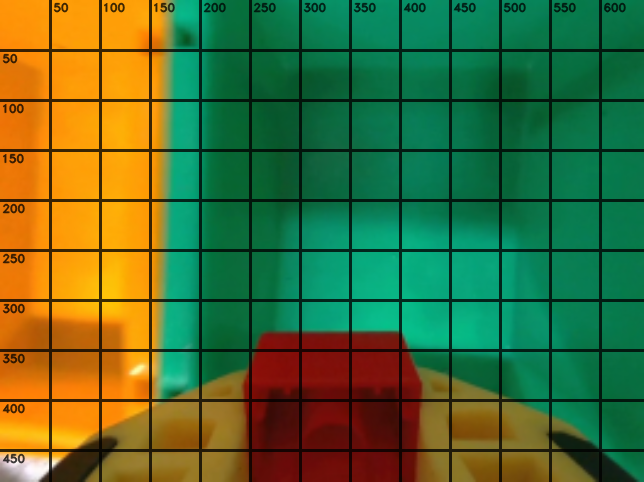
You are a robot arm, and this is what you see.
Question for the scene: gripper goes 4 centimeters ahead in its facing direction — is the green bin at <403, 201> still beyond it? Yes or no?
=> yes
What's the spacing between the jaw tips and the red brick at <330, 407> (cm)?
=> 2.3 centimeters
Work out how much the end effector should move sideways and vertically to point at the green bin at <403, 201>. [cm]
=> right by 3.2 centimeters, up by 1.7 centimeters
